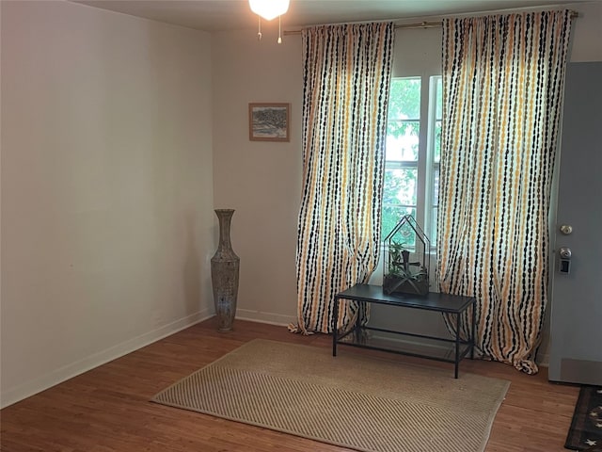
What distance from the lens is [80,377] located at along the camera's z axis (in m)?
3.97

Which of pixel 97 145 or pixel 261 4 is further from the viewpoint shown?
pixel 97 145

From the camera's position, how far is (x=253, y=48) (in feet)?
16.2

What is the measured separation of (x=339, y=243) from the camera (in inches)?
185

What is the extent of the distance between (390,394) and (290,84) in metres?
2.49

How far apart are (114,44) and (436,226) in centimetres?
257

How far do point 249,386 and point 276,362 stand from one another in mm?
446

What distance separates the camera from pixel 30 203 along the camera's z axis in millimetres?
3602

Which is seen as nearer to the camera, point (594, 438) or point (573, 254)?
point (594, 438)

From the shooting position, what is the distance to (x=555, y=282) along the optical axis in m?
3.82

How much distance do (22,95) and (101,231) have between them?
1.04 meters

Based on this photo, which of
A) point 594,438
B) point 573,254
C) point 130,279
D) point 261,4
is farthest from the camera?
point 130,279

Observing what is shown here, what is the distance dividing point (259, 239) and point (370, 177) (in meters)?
1.15

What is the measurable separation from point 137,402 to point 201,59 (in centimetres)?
279

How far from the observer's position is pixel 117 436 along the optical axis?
3.21 metres

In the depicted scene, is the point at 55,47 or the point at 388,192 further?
the point at 388,192

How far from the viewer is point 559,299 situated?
3.82 meters

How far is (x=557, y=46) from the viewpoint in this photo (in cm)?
390

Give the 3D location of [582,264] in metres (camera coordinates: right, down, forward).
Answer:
(1.72, 0.23, 3.76)

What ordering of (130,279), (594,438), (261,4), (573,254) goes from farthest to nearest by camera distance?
(130,279) → (573,254) → (594,438) → (261,4)

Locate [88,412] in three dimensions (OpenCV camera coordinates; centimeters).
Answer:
(-120, 105, 347)

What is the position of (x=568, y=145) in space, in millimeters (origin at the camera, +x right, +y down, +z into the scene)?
(1614, -485, 3711)

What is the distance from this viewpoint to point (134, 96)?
4.38m
